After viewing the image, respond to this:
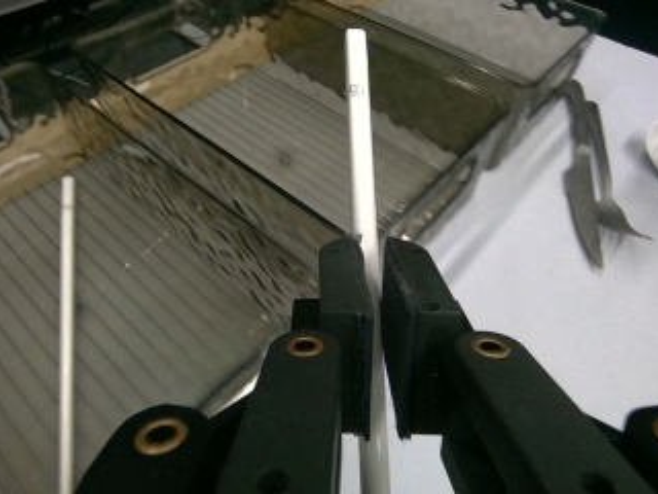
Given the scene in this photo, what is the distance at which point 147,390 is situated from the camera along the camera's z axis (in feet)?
0.788

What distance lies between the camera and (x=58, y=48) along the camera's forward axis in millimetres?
1644

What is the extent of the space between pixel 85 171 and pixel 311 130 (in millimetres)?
178

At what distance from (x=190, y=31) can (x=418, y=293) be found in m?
0.364

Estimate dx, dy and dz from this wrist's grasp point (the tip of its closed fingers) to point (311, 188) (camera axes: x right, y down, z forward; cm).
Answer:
(-2.3, -5.1, 22.2)

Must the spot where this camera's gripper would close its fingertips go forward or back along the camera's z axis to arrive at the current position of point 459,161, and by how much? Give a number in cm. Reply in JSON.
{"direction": "forward", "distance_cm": 13.4}

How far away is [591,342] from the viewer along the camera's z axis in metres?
0.269

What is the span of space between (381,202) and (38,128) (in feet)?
0.816

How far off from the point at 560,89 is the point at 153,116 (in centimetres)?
33.6

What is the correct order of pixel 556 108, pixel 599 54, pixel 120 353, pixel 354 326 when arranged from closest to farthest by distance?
pixel 354 326, pixel 120 353, pixel 556 108, pixel 599 54

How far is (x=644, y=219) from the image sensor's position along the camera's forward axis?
0.329 m

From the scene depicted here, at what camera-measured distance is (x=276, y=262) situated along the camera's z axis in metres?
0.218

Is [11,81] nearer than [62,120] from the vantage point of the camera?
Yes

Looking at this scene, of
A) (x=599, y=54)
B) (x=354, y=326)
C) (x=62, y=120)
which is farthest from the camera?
(x=599, y=54)

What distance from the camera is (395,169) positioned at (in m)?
0.348

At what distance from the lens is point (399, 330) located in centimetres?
8.3

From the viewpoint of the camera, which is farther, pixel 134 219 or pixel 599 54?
pixel 599 54

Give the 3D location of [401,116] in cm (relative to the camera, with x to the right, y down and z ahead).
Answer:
(6.0, -10.7, 36.6)

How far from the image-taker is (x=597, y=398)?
249 millimetres

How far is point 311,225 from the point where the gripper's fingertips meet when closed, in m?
0.116

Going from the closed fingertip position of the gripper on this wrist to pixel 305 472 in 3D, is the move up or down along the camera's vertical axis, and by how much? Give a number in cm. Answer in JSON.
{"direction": "down", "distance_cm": 1.7}

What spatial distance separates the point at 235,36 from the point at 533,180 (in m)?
0.285

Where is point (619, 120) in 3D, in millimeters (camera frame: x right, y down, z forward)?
(262, -114, 398)

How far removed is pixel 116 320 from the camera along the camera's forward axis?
26.4cm

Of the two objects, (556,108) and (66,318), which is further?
(556,108)

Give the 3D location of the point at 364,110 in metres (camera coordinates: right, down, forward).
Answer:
(0.011, -0.040, 0.132)

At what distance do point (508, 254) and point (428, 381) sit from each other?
25.0cm
